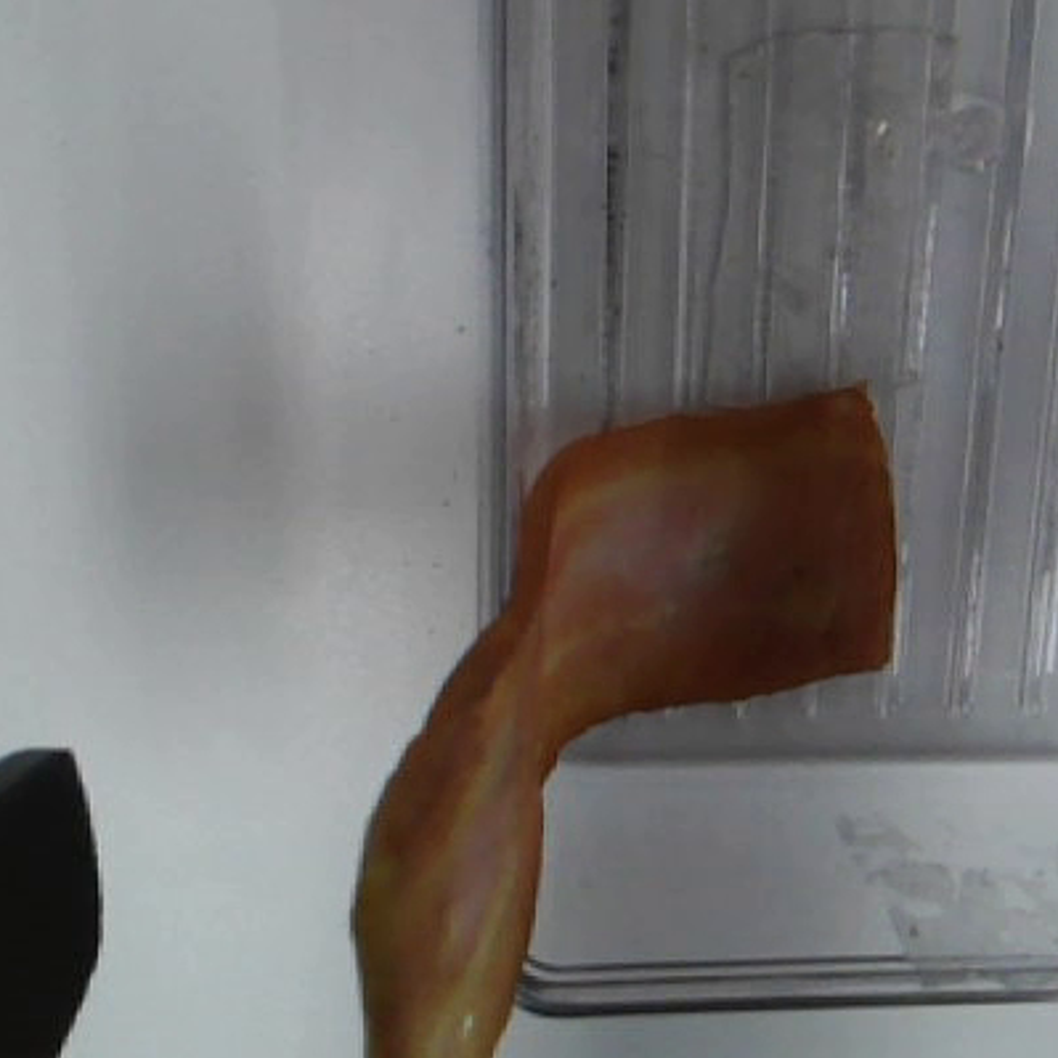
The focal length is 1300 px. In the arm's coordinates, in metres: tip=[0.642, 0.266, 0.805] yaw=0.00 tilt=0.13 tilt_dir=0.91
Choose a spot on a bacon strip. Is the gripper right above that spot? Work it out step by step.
Bacon strip: at (648, 603)
Where the gripper would land: (574, 613)
Error right in the image ≈ 0.012 m
Error up in the image ≈ -0.001 m
Image right, in the arm's axes = (cos(yaw), sin(yaw)) = (cos(0.00), sin(0.00)) = (1.000, 0.000)
Image up, in the arm's axes = (-sin(yaw), cos(yaw)) = (0.000, 1.000)
Move = error right × image right + error up × image up = 0.012 × (1.000, 0.000) + (-0.001) × (0.000, 1.000) = (0.012, -0.001) m
Goal = tip + move = (0.642, 0.266) + (0.012, -0.001) = (0.654, 0.265) m
Length of the move = √(0.012² + (-0.001)²) = 0.012 m
Lined up (within 0.02 m)? 0.012 < 0.02, so yes
